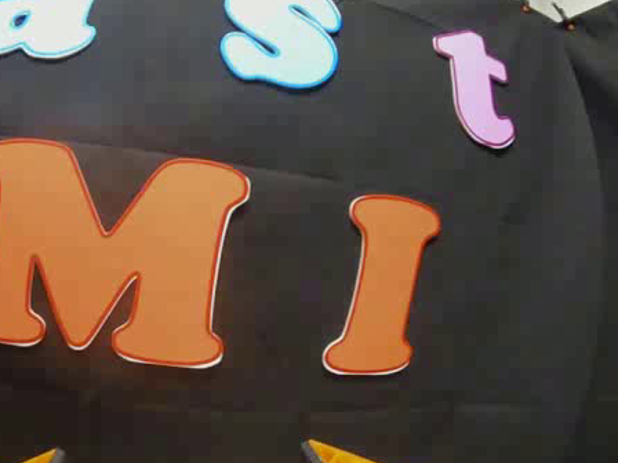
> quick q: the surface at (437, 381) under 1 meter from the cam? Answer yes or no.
yes
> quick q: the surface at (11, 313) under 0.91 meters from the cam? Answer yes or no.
yes
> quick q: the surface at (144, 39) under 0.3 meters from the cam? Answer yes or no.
no
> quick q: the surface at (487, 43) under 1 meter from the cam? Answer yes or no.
yes
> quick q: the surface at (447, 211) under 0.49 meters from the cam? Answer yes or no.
no
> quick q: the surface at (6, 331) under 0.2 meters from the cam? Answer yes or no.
no
